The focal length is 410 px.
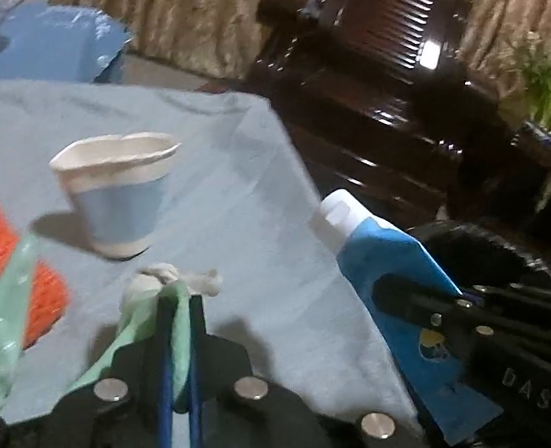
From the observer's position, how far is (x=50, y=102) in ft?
1.265

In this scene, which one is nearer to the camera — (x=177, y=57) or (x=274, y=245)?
(x=274, y=245)

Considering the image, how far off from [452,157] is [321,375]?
118.1cm

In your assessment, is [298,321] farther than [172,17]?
No

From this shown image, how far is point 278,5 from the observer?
3.790 feet

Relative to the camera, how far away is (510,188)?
1.468 metres

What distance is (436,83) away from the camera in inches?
60.21

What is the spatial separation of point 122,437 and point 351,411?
0.206m

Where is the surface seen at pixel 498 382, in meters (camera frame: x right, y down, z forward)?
(0.065, 0.043, 0.097)

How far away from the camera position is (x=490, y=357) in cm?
10.7

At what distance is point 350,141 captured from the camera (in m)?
1.309

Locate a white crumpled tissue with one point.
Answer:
(176, 275)

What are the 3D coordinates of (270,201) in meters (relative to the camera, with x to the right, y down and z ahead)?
(-0.004, -0.020, 0.374)

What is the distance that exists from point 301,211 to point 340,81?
1304 mm

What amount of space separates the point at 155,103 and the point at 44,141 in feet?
0.479

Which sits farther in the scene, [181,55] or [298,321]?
[181,55]

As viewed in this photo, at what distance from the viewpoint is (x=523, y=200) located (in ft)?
5.056

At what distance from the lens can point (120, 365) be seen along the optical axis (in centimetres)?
8.5
